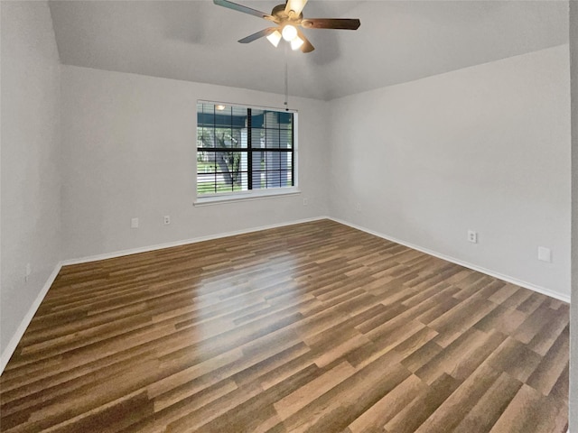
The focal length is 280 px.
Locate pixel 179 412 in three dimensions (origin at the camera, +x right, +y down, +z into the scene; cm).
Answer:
(-56, 101, 141)

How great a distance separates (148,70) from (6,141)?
7.07 ft

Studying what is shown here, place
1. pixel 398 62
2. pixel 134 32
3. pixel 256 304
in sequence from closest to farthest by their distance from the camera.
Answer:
1. pixel 256 304
2. pixel 134 32
3. pixel 398 62

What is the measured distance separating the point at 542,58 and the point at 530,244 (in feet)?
5.75

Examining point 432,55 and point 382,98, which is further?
point 382,98

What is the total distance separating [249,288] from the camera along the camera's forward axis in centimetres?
273

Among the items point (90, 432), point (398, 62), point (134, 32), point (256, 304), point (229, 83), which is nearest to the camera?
point (90, 432)

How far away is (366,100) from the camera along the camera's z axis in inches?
175

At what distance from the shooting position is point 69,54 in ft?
9.82

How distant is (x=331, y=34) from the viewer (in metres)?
3.42

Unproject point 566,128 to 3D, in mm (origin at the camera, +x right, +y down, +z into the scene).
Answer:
(2450, -777, 2432)

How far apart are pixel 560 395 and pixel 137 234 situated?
4223 millimetres

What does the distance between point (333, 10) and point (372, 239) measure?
9.83 ft

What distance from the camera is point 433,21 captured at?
9.00 feet

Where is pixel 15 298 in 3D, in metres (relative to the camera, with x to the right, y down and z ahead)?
(-1.89, 0.57, 1.91)

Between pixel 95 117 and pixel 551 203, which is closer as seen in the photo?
pixel 551 203

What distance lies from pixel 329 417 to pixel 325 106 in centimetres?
495

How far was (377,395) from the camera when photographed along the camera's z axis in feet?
4.97

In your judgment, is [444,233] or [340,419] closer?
[340,419]

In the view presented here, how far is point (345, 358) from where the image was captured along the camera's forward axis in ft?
5.88

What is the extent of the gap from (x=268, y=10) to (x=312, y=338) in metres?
3.19

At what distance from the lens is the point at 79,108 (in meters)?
3.20

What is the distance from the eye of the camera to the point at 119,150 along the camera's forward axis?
3.49 metres
